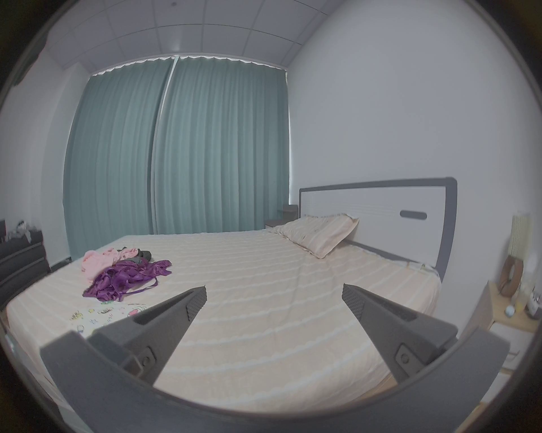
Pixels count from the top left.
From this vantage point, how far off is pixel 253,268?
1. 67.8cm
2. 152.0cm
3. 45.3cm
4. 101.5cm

1. 67.8cm

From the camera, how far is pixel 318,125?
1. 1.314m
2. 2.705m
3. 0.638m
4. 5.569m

1. 1.314m

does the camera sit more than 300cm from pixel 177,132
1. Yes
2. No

2. No

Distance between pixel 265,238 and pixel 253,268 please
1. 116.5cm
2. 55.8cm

2. 55.8cm

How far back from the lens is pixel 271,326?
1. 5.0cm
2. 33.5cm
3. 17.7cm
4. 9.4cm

2. 33.5cm

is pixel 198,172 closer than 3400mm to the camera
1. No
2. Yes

2. Yes

